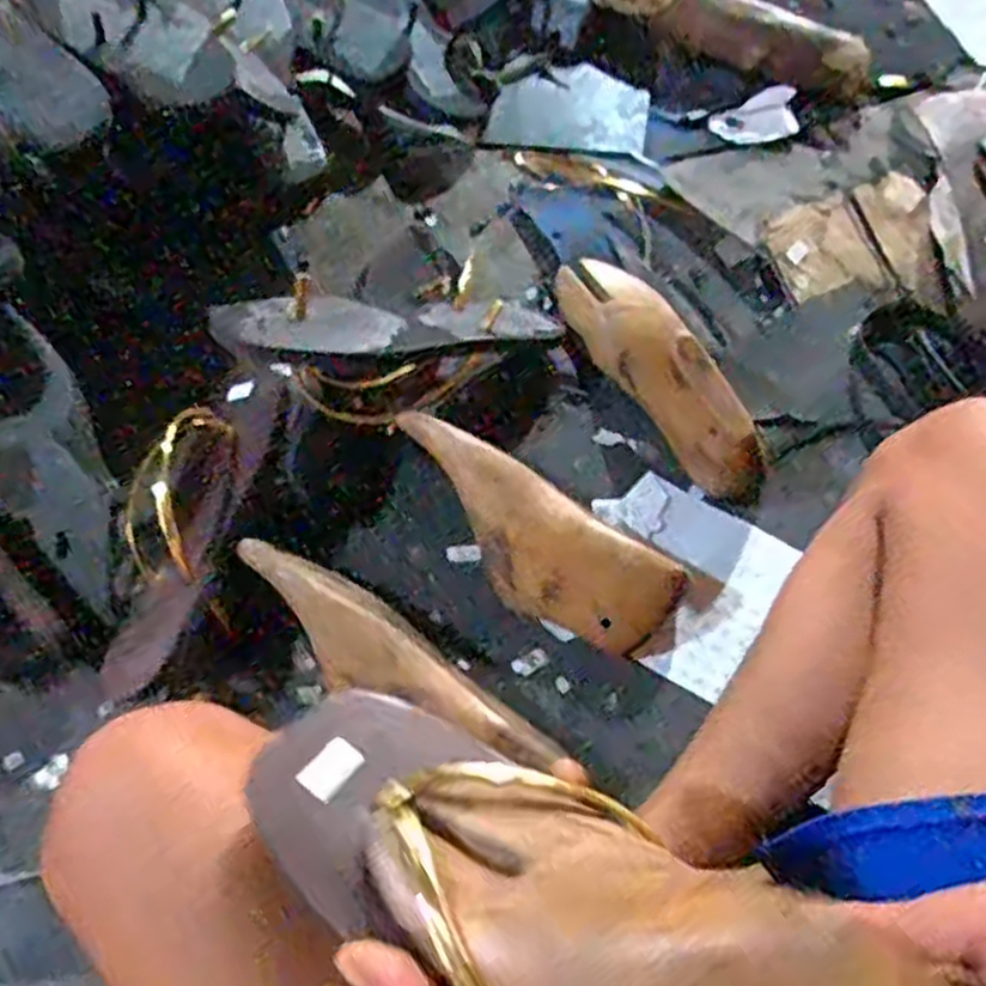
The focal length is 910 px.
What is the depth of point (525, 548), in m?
0.571
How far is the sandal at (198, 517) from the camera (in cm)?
61.6
